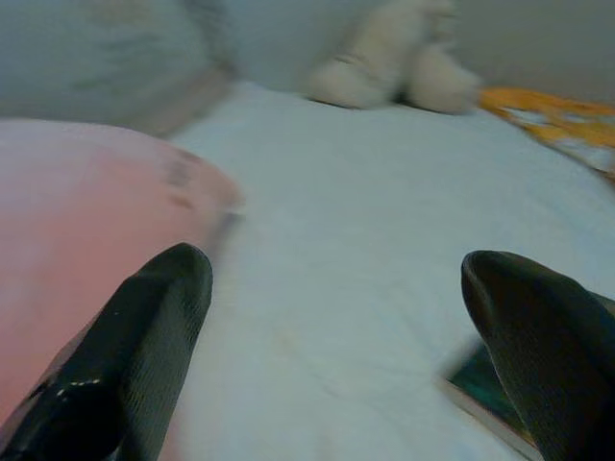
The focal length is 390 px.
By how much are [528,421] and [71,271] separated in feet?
0.68

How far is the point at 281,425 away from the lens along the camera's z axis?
0.24 meters

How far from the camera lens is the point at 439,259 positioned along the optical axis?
1.395 ft

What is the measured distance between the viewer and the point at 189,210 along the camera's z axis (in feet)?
1.03

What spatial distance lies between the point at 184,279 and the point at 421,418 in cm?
22.8

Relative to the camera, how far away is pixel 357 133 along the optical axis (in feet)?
2.67

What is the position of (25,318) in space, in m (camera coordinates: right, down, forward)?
(-0.125, 0.039, 0.172)

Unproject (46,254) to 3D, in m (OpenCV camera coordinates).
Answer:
(-0.135, 0.013, 0.201)

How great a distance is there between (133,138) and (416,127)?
673 mm

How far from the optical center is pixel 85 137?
32.2 cm

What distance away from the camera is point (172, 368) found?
76mm

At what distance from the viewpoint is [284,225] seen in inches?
18.09

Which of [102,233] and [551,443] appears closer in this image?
[551,443]

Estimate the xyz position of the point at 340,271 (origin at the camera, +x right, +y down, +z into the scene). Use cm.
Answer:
(3.2, 4.1, 38.9)

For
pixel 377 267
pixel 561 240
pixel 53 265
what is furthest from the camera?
pixel 561 240

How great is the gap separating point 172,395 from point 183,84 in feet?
2.91

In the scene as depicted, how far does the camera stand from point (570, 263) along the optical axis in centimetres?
44.0

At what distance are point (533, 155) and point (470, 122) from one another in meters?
0.20

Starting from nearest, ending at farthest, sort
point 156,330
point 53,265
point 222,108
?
point 156,330 → point 53,265 → point 222,108

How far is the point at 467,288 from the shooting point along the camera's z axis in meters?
0.10

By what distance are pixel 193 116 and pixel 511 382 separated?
856 millimetres

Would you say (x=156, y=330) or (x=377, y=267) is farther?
(x=377, y=267)

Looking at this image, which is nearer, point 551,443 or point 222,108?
point 551,443
